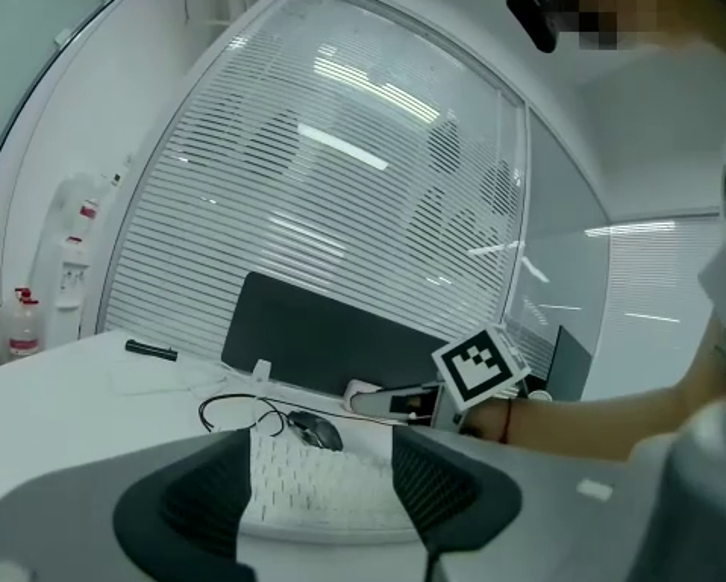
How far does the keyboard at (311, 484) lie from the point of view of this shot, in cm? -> 20.9 centimetres
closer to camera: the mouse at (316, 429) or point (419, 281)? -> the mouse at (316, 429)
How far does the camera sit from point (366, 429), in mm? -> 462 millimetres
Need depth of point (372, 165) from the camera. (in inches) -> 26.3 inches
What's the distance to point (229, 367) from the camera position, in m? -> 0.464 metres
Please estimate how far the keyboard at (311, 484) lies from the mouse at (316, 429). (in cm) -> 13.2 centimetres
